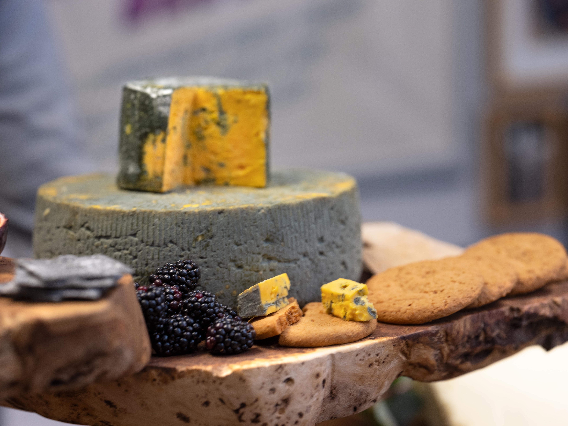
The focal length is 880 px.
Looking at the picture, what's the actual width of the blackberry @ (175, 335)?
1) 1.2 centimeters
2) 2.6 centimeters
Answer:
2
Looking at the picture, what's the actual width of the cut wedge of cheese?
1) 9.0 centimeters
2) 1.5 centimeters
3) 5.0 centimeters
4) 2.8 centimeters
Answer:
1
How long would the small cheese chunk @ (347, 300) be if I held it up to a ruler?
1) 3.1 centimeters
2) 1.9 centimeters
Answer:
1
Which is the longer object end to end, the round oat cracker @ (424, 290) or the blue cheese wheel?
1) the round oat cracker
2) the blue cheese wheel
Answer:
2
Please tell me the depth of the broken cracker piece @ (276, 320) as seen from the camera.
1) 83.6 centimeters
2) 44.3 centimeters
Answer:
2
